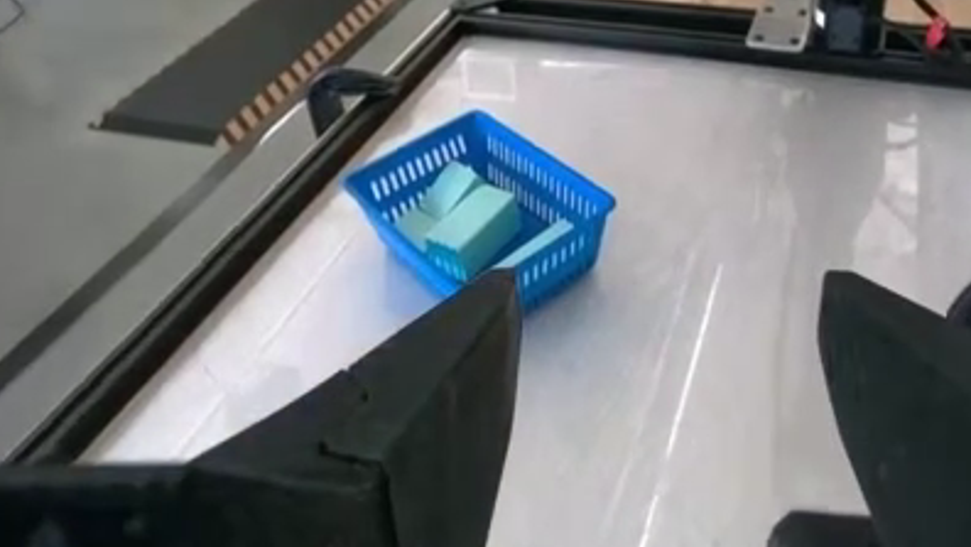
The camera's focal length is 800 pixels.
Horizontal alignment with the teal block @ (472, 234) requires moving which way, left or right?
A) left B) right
A) left
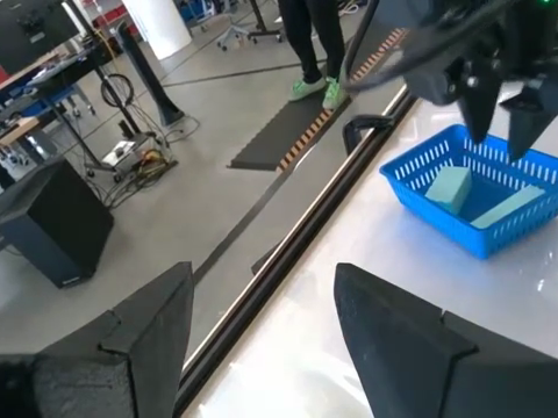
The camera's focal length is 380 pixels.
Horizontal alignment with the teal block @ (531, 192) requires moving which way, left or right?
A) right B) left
A) right
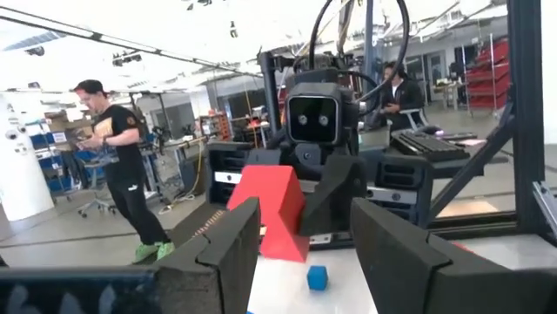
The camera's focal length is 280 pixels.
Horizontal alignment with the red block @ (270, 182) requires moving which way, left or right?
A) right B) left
B) left
